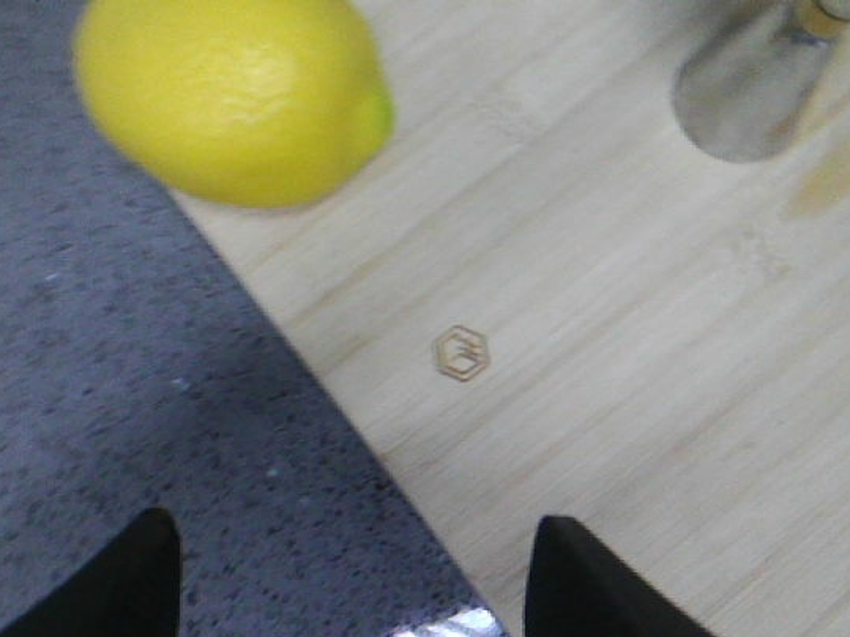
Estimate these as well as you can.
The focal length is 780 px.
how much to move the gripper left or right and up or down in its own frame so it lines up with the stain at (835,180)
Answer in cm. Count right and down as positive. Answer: (+15.3, -3.4)
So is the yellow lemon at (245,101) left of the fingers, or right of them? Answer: left
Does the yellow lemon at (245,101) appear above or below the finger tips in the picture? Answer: above
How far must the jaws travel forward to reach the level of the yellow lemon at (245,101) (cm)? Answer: 9.9
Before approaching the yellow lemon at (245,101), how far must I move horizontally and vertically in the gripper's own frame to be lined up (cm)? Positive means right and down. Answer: (-2.6, -6.1)
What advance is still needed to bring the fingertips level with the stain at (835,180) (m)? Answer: 0.152
